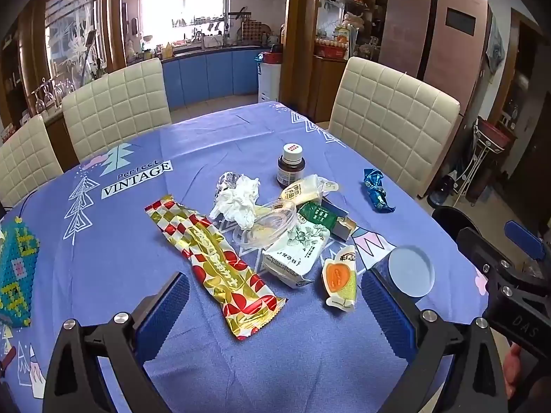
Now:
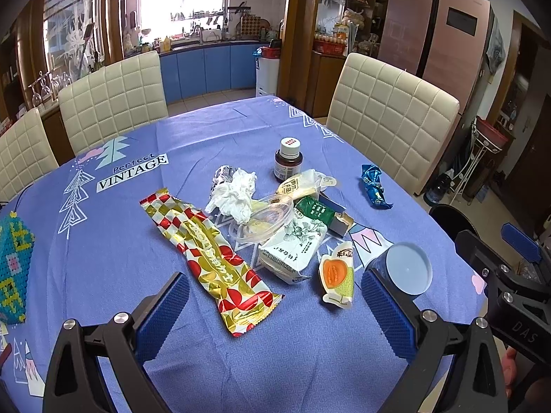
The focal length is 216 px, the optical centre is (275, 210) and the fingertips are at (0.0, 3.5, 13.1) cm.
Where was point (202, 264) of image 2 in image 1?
[207, 269]
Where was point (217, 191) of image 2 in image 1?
[221, 197]
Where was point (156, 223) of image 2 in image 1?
[161, 229]
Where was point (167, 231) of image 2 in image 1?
[172, 237]
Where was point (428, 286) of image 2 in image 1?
[430, 288]
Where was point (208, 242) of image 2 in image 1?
[213, 247]
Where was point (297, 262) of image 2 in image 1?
[300, 266]
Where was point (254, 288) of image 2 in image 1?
[258, 293]
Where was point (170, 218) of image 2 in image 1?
[175, 224]
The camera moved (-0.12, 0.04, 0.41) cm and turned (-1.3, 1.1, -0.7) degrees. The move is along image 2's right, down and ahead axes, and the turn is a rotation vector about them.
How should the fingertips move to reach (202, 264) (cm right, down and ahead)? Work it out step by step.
Match in image 1: (207, 269)
Lens distortion: small
Without the rotation = (207, 269) rotated by (1.3, -1.1, 0.7) degrees = (202, 263)
Disparity in y = 263 - 264 = -1 px, too small to triangulate
Depth: about 22.3 cm
Right of the camera: about -8.0 cm
Down from the camera: about 5.9 cm
Offset = (right, down, depth) - fingertips = (-8.0, 5.9, 22.3) - (0.0, 3.5, 13.1) = (-8.0, 2.4, 9.2) cm
Between the fingers? no
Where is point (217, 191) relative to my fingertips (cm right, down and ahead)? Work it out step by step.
Match in image 1: (221, 197)
Lens distortion: small
Without the rotation = (221, 197) rotated by (1.3, -1.1, 0.7) degrees = (217, 191)
Disparity in x = 217 - 217 = 0 px, too small to triangulate
Depth: about 28.6 cm
Right of the camera: about -8.0 cm
Down from the camera: about -2.6 cm
Offset = (right, down, depth) - fingertips = (-8.0, -2.6, 28.6) - (0.0, 3.5, 13.1) = (-8.0, -6.1, 15.5) cm
Between the fingers? no
